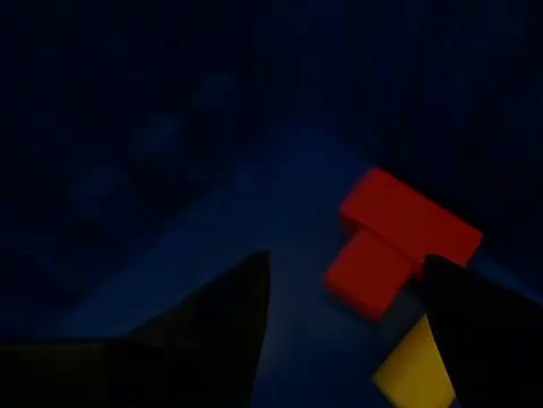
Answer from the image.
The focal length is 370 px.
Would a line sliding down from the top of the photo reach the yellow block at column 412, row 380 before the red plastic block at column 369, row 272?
no

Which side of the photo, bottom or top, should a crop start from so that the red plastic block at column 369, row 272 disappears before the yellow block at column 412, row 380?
top

